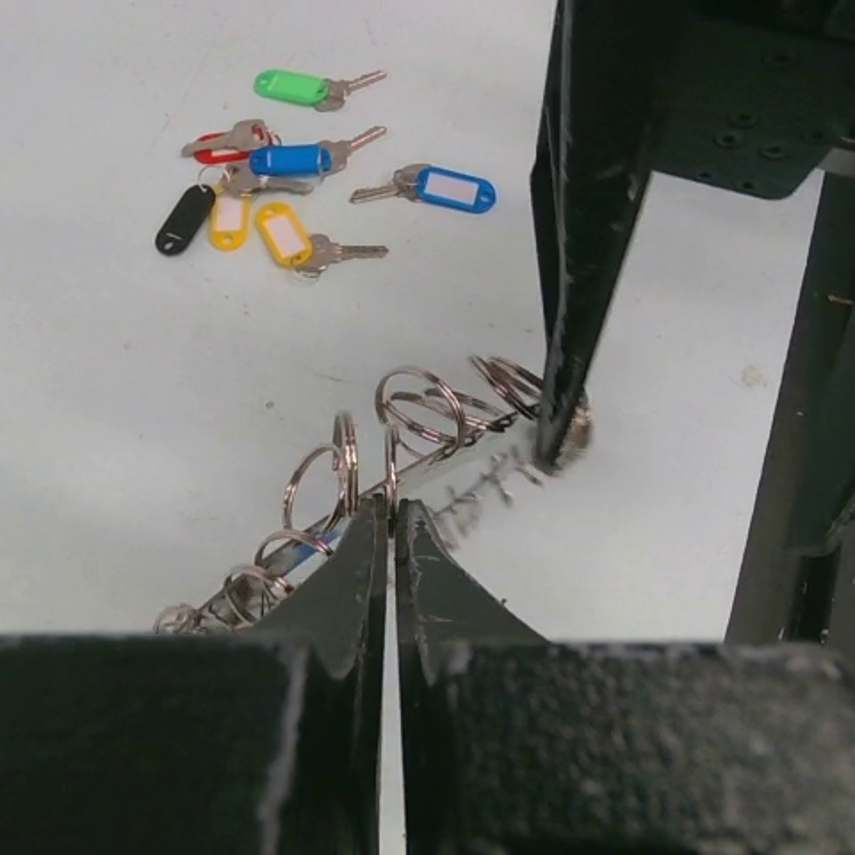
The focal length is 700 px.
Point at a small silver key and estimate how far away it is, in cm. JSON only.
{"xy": [335, 88], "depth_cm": 44.1}
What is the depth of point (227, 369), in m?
0.37
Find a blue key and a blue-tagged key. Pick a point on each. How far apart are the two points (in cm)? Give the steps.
Blue key: pixel (273, 159), depth ≈ 41.3 cm
Blue-tagged key: pixel (419, 182), depth ≈ 41.3 cm
Offset in the image plane ≈ 8.8 cm
Depth offset = 41.3 - 41.3 = 0.0 cm
Distance = sqrt(offset in the image plane^2 + depth offset^2) = sqrt(8.8^2 + 0.0^2) = 8.8 cm
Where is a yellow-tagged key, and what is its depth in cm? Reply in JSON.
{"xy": [284, 236], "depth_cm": 39.7}
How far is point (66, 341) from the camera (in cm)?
37.7
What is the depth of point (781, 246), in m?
0.40
